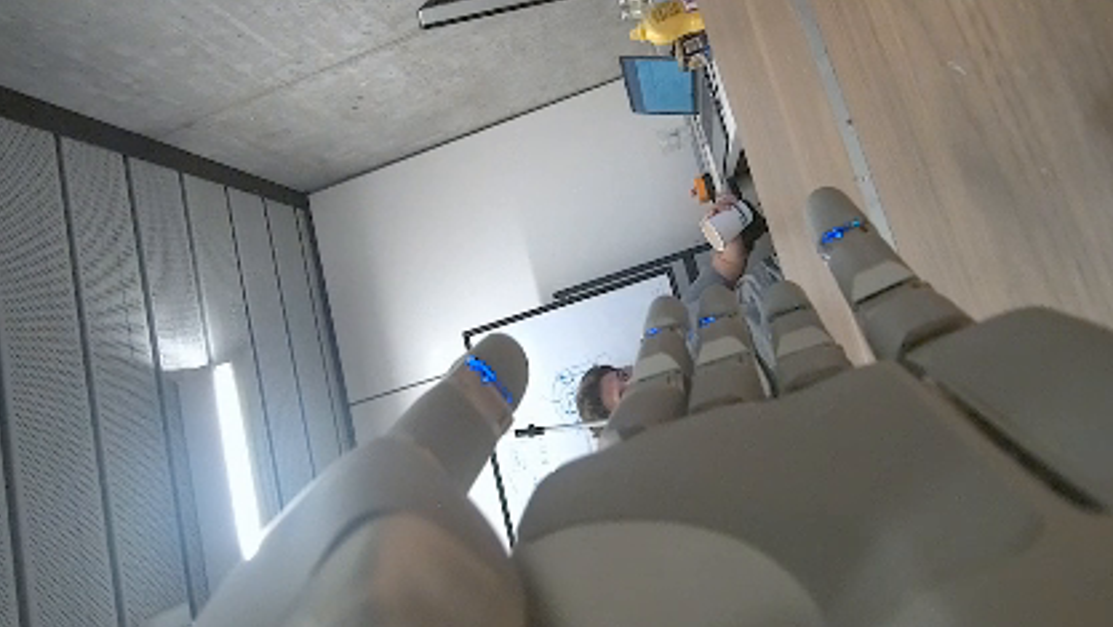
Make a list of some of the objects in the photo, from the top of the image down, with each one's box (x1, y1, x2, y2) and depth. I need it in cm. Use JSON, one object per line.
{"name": "black monitor", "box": [619, 56, 699, 115], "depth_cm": 171.7}
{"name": "whiteboard", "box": [467, 269, 675, 542], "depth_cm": 206.7}

